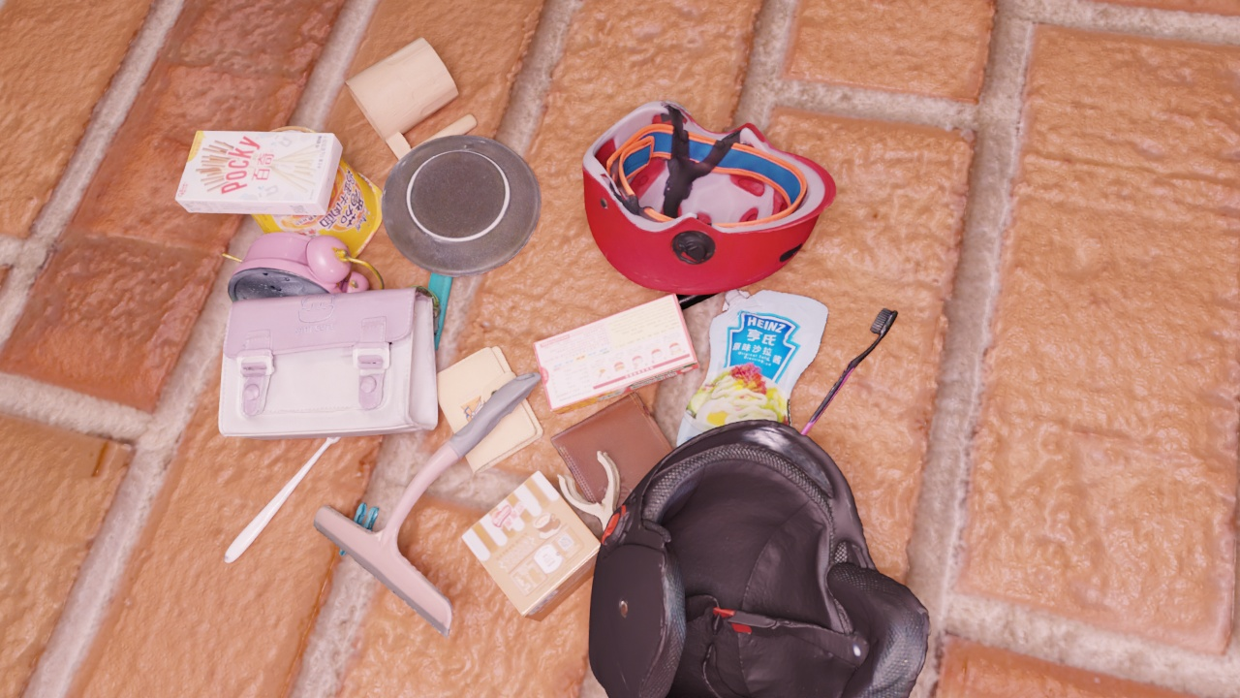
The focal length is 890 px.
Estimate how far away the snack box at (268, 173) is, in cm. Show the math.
Opposite edges: (183, 170), (336, 173)
Actual size across the line of sight: about 15.8 cm
Size in pixels = sqrt((336 - 183)^2 + (173 - 170)^2) = 153 px
Distance = focal length * actual size / size in pixels = 890 * 15.8 / 153 = 91.9 cm
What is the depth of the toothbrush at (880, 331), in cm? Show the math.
Opposite edges: (889, 309), (806, 435)
Actual size across the line of sight: about 14.9 cm
Size in pixels = sqrt((889 - 806)^2 + (435 - 309)^2) = 151 px
Distance = focal length * actual size / size in pixels = 890 * 14.9 / 151 = 87.8 cm
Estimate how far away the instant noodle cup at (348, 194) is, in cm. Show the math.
Opposite edges: (253, 215), (366, 245)
Actual size across the line of sight: about 13.0 cm
Size in pixels = sqrt((366 - 253)^2 + (245 - 215)^2) = 117 px
Distance = focal length * actual size / size in pixels = 890 * 13.0 / 117 = 98.9 cm
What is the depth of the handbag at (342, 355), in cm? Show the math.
Opposite edges: (220, 374), (436, 363)
Actual size across the line of sight: about 21.4 cm
Size in pixels = sqrt((436 - 220)^2 + (374 - 363)^2) = 216 px
Distance = focal length * actual size / size in pixels = 890 * 21.4 / 216 = 88.2 cm
